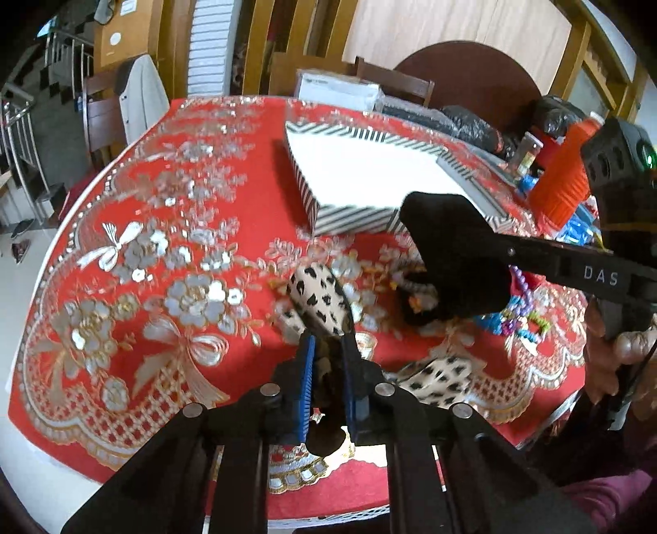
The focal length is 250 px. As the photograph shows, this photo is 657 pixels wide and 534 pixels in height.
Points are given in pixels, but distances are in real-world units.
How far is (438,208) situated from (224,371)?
18.3 centimetres

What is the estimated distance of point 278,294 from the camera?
0.195m

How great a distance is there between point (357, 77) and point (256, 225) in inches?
39.05

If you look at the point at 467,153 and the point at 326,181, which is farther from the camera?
the point at 467,153

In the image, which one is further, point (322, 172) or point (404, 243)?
point (322, 172)

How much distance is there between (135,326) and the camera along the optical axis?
14.7 centimetres

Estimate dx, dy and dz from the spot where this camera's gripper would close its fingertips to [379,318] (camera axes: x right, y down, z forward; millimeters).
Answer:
(41, 0, 71)

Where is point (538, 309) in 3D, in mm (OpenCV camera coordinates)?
(293, 46, 261)

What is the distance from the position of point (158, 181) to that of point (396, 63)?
1306mm

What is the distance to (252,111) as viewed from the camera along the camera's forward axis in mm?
461

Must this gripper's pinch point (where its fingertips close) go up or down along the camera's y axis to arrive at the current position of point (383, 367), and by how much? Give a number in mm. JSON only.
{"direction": "down", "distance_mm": 33}

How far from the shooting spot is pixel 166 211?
22.6cm

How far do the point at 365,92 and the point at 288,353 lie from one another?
2.715 feet

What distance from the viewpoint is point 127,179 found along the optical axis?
0.247 meters

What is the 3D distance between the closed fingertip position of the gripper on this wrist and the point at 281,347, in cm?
5.3

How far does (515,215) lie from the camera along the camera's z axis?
1.423 feet

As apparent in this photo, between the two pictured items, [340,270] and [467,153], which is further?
[467,153]

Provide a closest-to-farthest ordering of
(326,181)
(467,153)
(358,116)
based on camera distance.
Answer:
1. (326,181)
2. (358,116)
3. (467,153)

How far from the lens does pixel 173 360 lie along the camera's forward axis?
0.469ft

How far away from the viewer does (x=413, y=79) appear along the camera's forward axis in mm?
836

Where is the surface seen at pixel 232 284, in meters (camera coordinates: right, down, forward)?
(-0.077, 0.007, 0.191)

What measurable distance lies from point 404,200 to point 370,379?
136 mm

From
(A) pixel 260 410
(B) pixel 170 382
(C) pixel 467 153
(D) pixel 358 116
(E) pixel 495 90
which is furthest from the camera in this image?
(E) pixel 495 90

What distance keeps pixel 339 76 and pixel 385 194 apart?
2.625 ft

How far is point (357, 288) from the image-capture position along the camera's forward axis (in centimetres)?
21.6

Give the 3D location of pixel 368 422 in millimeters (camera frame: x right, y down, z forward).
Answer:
(12, 45, 68)

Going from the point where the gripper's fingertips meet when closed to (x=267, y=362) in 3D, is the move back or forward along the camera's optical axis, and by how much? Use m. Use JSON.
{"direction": "forward", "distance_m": 0.030}
